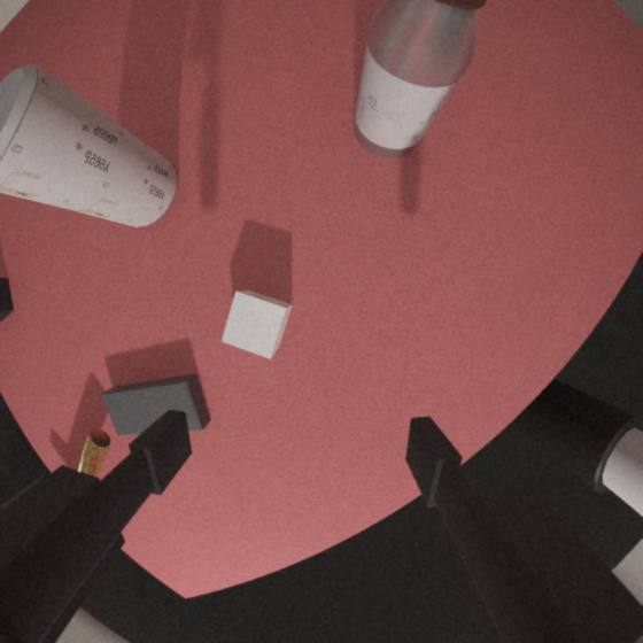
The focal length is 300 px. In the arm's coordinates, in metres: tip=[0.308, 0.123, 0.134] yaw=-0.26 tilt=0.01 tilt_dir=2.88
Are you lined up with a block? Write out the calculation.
Block: at (256, 323)
Going straight down, the gripper lands at: (306, 384)
Gap right in the image ≈ -0.025 m
Gap up in the image ≈ 0.042 m
Image right, in the arm's axes = (cos(yaw), sin(yaw)) = (cos(-0.26), sin(-0.26)) = (0.966, -0.257)
Image up, in the arm's axes = (-sin(yaw), cos(yaw)) = (0.257, 0.966)
Move = gap right · image right + gap up · image up = -0.025 · (0.966, -0.257) + 0.042 · (0.257, 0.966) = (-0.013, 0.047) m
Target = tip + move = (0.308, 0.123) + (-0.013, 0.047) = (0.295, 0.170) m
Distance to move = √((-0.013)² + 0.047²) = 0.049 m
Lined up (within 0.02 m)? 0.049 ≥ 0.02, so no
